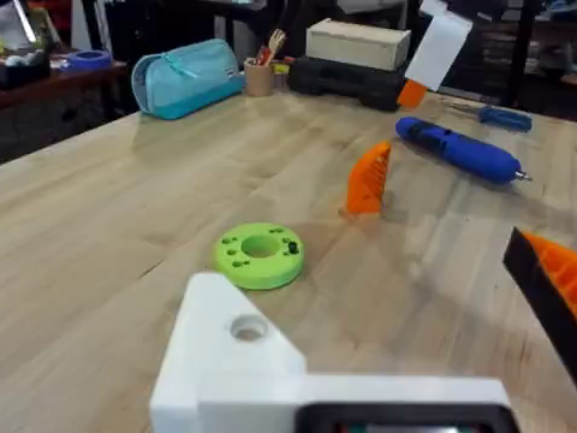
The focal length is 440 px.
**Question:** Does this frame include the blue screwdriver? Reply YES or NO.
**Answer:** YES

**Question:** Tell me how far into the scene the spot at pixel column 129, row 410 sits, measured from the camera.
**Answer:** ~31.0 centimeters

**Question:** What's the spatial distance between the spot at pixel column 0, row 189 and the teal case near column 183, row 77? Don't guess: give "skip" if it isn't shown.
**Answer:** ~33.0 centimeters

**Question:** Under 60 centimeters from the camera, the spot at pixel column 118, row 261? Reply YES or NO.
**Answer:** YES

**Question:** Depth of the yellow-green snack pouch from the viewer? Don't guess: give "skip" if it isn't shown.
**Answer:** skip

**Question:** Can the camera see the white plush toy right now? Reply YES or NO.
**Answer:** NO

